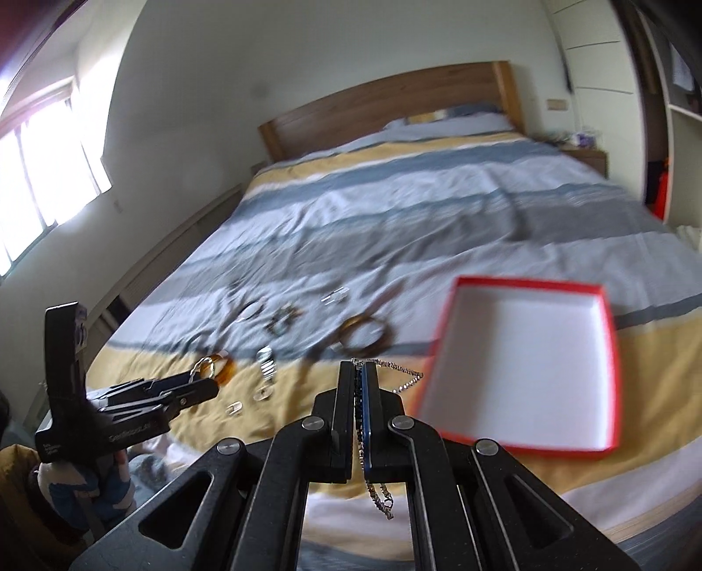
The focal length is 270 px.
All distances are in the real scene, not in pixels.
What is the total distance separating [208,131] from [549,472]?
2.566m

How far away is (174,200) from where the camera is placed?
1.480 metres

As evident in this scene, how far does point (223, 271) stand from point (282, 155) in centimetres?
150.6

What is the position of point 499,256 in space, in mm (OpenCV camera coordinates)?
(224, -68, 382)

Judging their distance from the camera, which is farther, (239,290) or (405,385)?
(239,290)

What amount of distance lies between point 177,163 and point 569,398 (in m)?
2.241

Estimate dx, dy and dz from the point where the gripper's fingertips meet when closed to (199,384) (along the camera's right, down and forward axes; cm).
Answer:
(-13.1, 3.4, 5.9)

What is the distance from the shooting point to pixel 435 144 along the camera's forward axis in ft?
3.848

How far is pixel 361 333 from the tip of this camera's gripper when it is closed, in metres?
0.248

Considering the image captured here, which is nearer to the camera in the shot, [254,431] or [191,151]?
[254,431]

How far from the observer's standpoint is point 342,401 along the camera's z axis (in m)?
0.092

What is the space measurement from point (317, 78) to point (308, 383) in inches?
77.89

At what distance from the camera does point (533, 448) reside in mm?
164

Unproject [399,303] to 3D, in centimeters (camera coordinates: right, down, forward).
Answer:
(6.2, 0.5, 39.9)

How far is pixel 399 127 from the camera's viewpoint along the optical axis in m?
1.382

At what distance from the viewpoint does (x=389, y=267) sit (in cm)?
47.5

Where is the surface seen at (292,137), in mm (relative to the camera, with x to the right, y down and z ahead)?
(-480, -1204, 1713)

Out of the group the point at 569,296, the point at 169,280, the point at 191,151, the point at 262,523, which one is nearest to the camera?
the point at 262,523

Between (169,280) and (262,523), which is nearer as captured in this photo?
(262,523)

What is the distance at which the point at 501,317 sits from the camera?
1.015ft

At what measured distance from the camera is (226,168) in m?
1.915

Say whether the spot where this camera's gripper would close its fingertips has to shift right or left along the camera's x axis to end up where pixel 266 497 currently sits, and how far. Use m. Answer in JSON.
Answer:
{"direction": "left", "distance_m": 0.022}

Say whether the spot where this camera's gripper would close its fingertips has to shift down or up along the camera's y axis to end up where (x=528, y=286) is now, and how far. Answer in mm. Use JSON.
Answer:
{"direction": "up", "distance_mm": 53}

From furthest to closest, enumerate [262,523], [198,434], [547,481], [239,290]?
[239,290], [198,434], [547,481], [262,523]

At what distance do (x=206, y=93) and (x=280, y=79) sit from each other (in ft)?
2.397

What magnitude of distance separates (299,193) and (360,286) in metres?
0.910

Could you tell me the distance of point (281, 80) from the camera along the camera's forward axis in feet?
4.729
